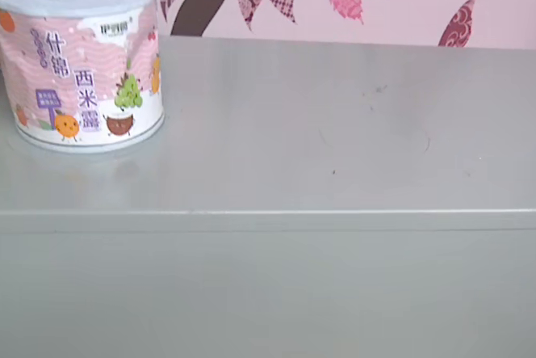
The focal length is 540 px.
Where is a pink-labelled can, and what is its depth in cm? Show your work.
Pixel: (69, 8)
Edges: (0, 62), (158, 47)
Span in pixels = √((158 − 0)² + (62 − 47)²) = 159 px
Actual span ≈ 7.0 cm
Distance = focal length × actual span / span in pixels = 540 × 7.0 / 159 = 23.8 cm
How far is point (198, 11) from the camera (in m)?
0.63
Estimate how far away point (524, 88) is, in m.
0.36
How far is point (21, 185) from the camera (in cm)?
23.4
